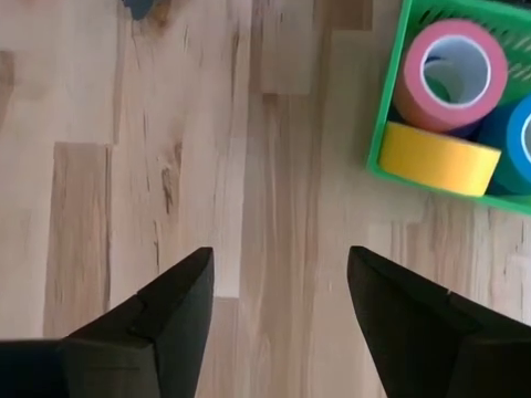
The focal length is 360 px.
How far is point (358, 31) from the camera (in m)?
0.256
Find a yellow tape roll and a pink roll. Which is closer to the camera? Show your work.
Yellow tape roll: at (443, 161), depth ≈ 17.3 cm
Pink roll: at (456, 59), depth ≈ 21.4 cm
Comparison: 17.3 < 21.4
Closer: yellow tape roll
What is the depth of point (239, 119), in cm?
25.0
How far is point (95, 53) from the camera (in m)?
0.249
